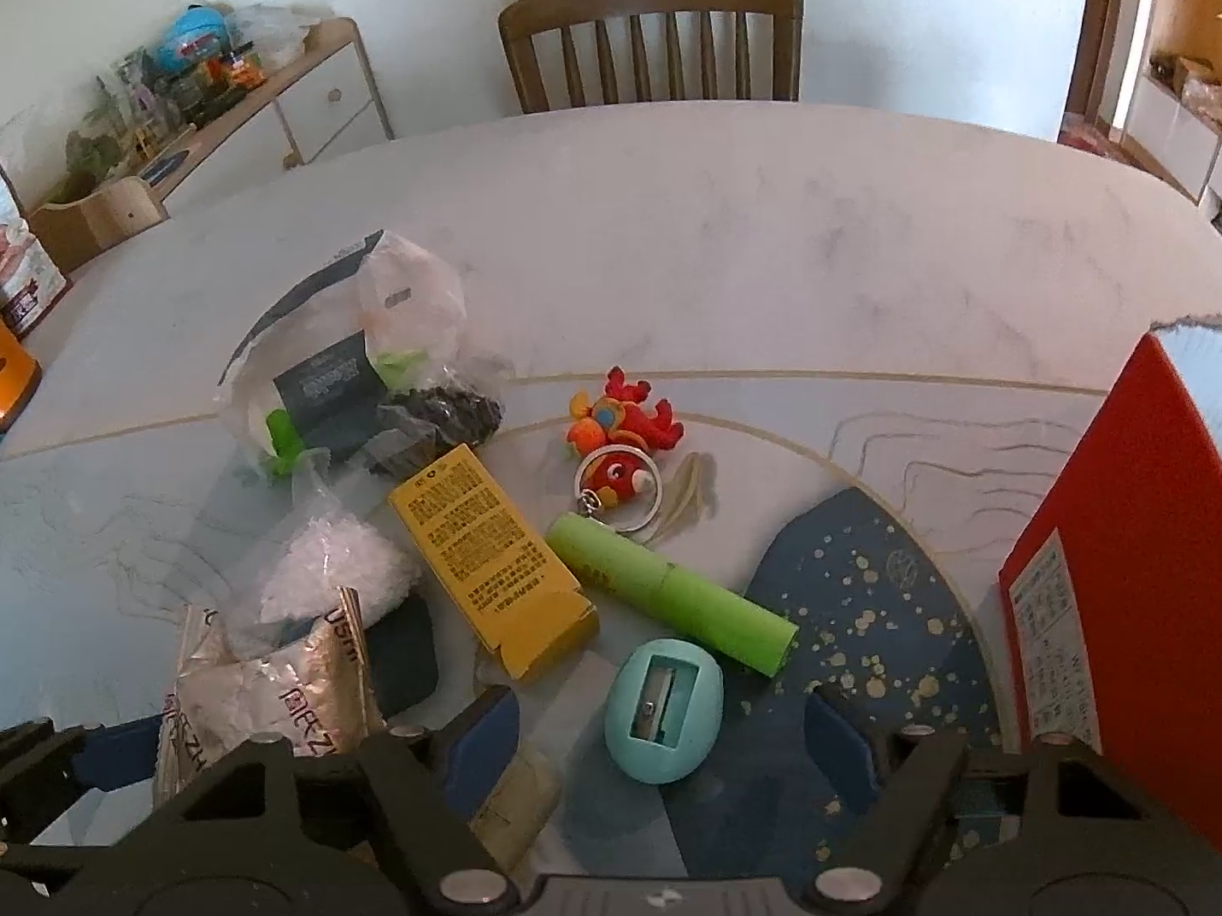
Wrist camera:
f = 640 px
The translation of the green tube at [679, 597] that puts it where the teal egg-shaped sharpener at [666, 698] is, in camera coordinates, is 0.4 centimeters left, 2.5 centimeters down and 1.9 centimeters back.
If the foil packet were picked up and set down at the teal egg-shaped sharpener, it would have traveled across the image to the right.
